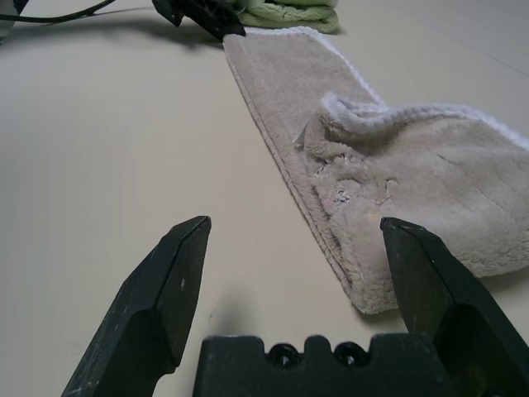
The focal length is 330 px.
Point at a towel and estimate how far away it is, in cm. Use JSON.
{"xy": [360, 160], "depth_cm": 18.1}
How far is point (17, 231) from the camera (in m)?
0.155
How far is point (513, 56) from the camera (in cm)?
44.1
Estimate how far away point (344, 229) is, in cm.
15.1
